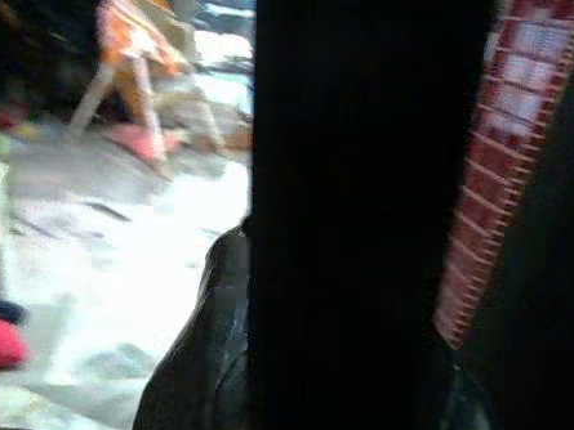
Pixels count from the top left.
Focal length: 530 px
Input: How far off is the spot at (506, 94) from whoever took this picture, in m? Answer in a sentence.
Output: The spot at (506, 94) appears at a camera distance of 0.895 m.
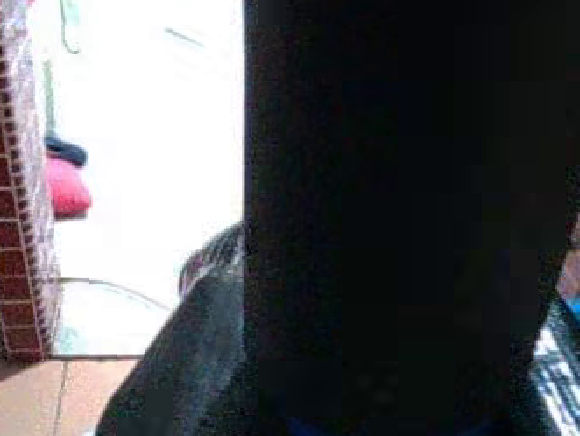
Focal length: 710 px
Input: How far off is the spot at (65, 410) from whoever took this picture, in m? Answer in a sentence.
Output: The spot at (65, 410) appears at a camera distance of 0.994 m.
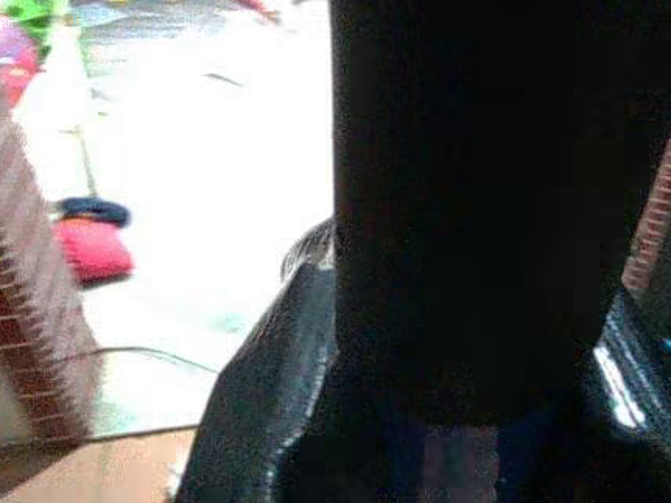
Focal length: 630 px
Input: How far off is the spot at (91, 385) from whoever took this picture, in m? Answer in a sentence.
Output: The spot at (91, 385) appears at a camera distance of 0.988 m.
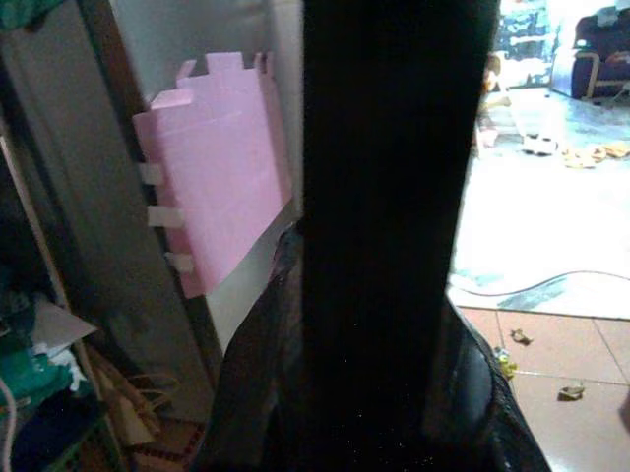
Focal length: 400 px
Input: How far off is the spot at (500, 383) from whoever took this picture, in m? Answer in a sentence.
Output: The spot at (500, 383) appears at a camera distance of 0.064 m.
